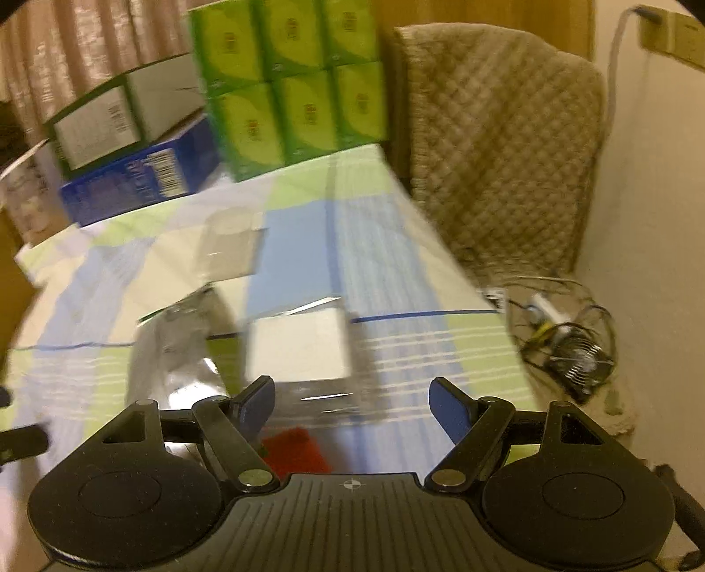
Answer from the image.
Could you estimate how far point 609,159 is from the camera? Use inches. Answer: 17.9 inches
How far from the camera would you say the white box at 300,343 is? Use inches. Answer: 7.5 inches
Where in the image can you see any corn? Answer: no corn visible
